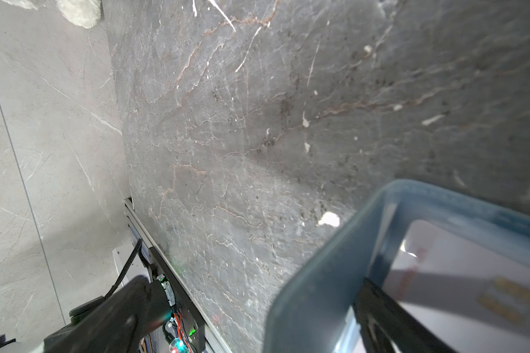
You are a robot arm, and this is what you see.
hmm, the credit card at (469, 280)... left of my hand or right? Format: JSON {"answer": "right"}
